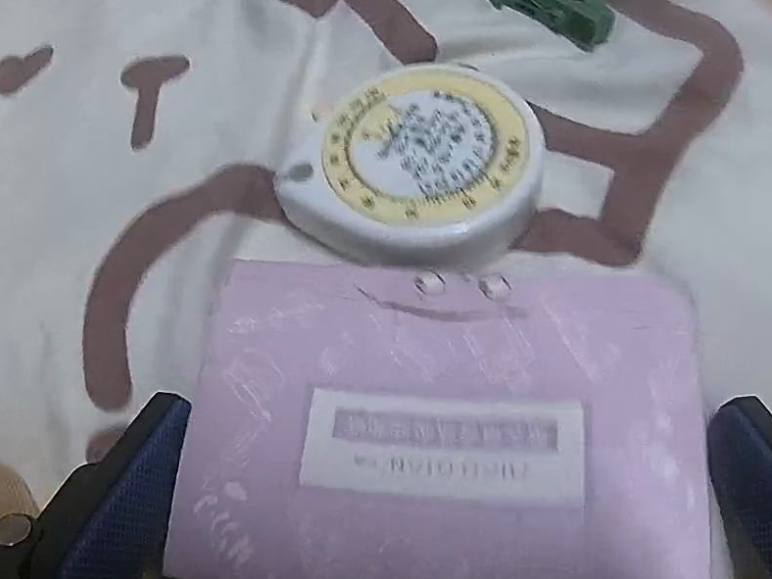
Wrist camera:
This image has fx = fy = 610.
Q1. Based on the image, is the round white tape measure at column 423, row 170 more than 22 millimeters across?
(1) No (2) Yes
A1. 2

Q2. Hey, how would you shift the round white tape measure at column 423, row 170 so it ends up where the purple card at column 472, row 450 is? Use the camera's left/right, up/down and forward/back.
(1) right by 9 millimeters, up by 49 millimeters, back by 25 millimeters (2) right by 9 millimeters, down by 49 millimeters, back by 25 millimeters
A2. 2

